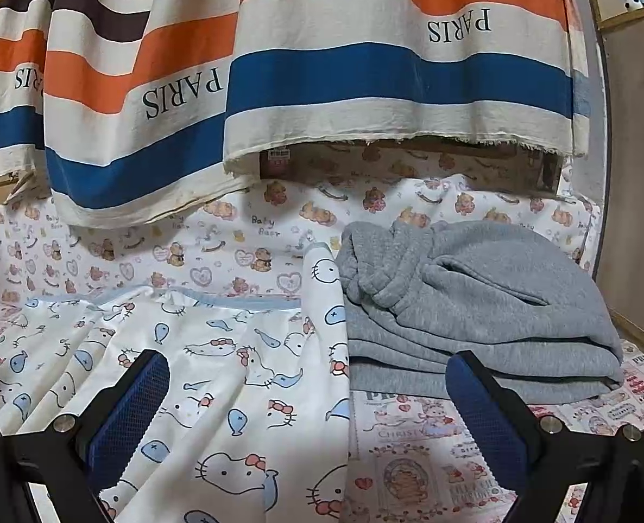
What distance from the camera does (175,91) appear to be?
34.7cm

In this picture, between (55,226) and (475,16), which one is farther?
(55,226)

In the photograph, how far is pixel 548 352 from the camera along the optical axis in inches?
8.45

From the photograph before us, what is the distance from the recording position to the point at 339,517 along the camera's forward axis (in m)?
0.142

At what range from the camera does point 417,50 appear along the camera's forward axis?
1.202 ft

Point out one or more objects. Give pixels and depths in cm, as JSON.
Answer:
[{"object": "folded grey sweat garment", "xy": [481, 312], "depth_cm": 24.8}, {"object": "striped cloth", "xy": [285, 69], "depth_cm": 31.2}]

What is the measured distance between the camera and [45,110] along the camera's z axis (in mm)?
316

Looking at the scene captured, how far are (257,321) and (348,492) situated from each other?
0.767ft

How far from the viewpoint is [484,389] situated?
0.083m

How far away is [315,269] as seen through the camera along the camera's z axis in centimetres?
29.7

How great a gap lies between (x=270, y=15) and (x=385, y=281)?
0.992 feet

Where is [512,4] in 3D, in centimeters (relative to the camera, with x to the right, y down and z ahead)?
(25.6, -33.5, 28.6)

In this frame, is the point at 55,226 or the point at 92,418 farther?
the point at 55,226

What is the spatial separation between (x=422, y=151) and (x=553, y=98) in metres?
0.242

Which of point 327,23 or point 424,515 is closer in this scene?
point 424,515

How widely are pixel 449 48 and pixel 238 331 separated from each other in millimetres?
475

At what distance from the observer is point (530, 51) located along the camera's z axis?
0.306 meters

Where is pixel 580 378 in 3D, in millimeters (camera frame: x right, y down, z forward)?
(221, 100, 208)
